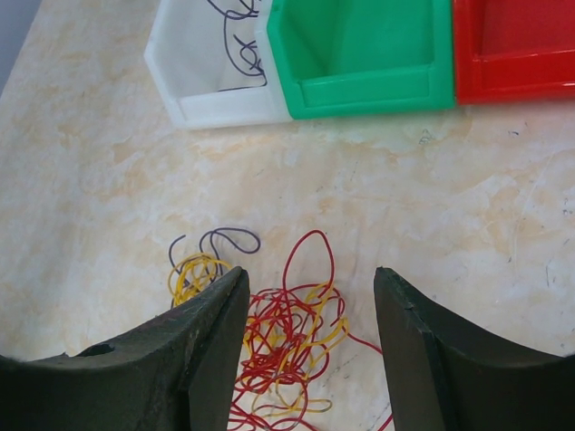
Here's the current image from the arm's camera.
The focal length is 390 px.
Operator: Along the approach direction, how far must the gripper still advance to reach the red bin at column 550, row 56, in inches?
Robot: 5.0
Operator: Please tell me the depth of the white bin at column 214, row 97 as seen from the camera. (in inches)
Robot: 12.6
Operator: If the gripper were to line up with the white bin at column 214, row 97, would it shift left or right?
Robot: left
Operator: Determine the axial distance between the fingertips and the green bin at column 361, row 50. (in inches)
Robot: 9.3
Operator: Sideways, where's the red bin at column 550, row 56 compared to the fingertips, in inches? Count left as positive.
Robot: -5.1
